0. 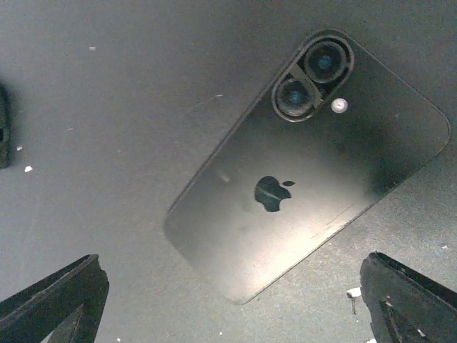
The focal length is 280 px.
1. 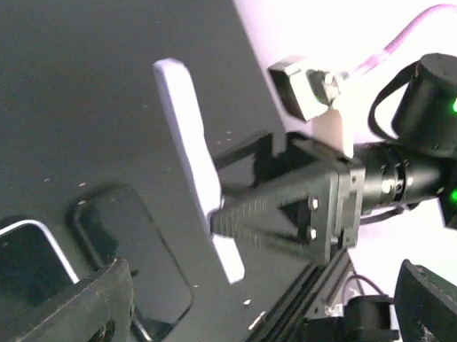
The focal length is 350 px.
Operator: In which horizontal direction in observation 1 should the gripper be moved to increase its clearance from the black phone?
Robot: right
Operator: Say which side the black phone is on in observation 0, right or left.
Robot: right
